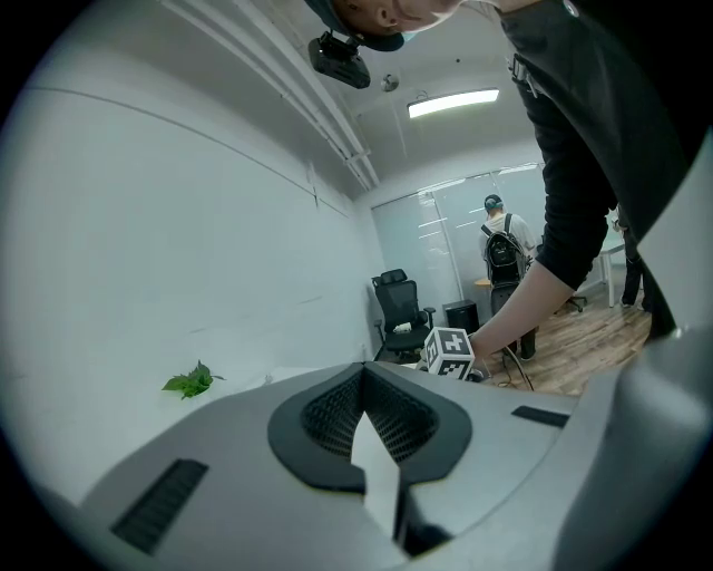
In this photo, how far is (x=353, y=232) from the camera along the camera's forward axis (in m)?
2.66

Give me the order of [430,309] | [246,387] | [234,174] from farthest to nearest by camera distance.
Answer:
[430,309] → [234,174] → [246,387]

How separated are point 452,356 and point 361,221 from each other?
9.969ft

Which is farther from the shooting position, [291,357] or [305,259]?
[305,259]

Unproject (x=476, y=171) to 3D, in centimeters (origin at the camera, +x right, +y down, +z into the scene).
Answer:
(198.9, -192.1, 223.6)

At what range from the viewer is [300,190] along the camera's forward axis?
1.46 metres

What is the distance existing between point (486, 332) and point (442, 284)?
2.65m

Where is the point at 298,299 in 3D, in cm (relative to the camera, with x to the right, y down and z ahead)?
(-44.5, 11.9, 115.1)

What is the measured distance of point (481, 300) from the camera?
2.43 metres

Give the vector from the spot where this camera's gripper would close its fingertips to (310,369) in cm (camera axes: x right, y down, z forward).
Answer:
(-25.1, 36.9, 63.4)

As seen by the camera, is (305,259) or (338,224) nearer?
(305,259)

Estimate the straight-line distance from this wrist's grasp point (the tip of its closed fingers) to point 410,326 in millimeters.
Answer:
2040

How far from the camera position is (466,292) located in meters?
2.52

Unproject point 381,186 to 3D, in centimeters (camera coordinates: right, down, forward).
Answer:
(38.6, -176.2, 282.6)

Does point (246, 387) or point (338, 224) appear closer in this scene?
point (246, 387)

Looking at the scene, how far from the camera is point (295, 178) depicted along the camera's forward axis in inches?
56.14

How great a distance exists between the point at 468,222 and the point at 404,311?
1865 mm

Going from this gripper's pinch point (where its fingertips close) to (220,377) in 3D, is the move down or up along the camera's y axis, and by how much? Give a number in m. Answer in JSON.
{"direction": "down", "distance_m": 0.349}

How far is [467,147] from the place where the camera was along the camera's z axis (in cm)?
220.7

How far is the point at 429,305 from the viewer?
2.75 meters

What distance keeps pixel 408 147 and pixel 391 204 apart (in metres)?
1.18

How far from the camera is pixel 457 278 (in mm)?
2562

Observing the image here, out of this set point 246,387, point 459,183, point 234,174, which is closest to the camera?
point 246,387

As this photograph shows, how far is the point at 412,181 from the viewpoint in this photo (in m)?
2.63

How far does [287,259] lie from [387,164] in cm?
277.9

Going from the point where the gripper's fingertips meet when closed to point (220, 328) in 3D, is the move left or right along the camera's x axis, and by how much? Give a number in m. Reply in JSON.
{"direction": "left", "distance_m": 0.634}

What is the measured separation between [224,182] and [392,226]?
2564 millimetres
